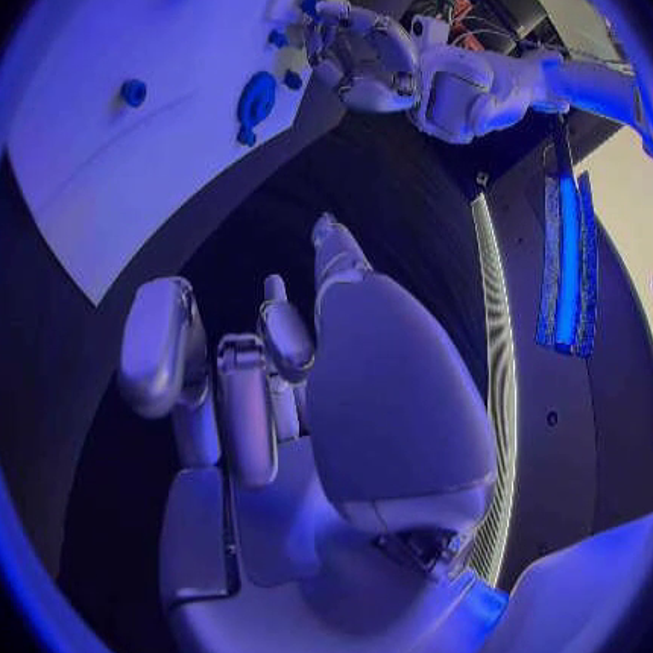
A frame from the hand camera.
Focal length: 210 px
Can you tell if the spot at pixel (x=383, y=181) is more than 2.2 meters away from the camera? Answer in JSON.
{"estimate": false}

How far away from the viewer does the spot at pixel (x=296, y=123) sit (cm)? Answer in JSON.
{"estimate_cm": 34.5}

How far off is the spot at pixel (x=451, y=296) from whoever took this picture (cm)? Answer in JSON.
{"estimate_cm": 123.8}

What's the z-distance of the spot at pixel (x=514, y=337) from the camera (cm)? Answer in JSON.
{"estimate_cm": 118.5}

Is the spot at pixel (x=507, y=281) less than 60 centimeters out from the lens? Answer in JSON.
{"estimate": false}

